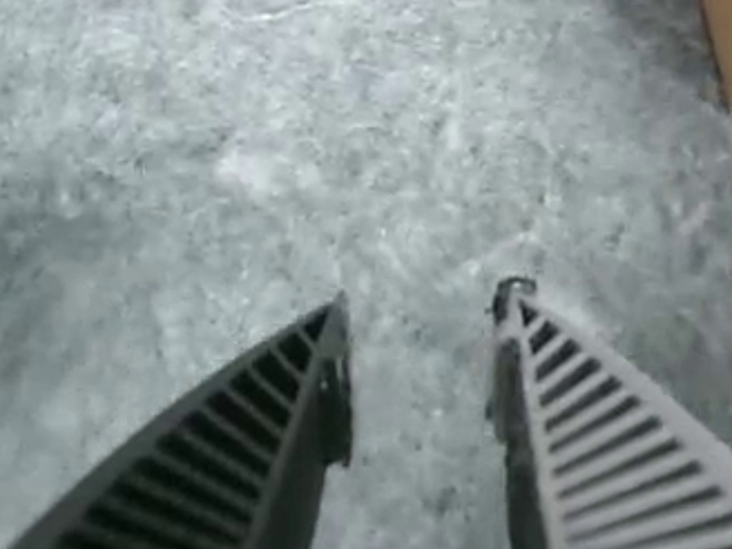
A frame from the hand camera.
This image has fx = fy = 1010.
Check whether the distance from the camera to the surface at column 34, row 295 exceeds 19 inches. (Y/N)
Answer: N
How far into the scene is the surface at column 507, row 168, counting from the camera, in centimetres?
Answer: 22.3 centimetres
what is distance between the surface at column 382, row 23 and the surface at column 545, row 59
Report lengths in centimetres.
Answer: 4.0 centimetres
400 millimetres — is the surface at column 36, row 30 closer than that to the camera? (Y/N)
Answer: Y
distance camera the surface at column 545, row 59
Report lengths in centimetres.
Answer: 23.5 centimetres
